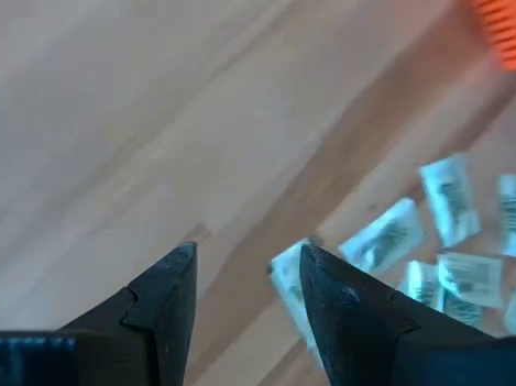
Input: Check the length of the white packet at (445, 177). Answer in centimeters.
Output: 6.0cm
